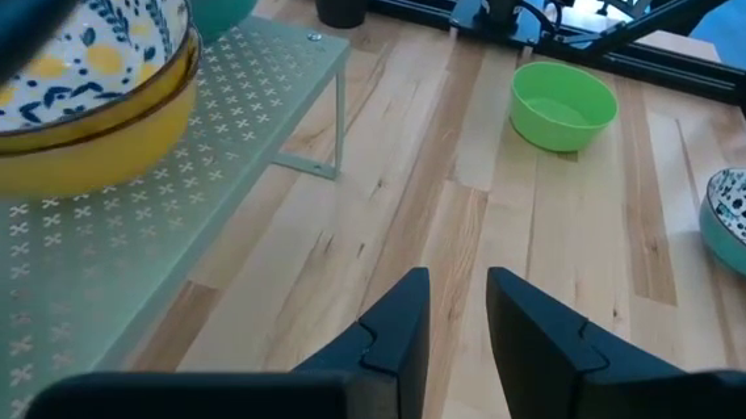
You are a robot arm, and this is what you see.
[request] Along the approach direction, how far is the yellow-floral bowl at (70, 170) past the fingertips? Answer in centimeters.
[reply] 4.6
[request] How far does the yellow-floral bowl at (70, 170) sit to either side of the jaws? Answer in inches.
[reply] left: 5.2
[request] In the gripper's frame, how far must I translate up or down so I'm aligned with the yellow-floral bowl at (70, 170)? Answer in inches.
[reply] up: 0.8
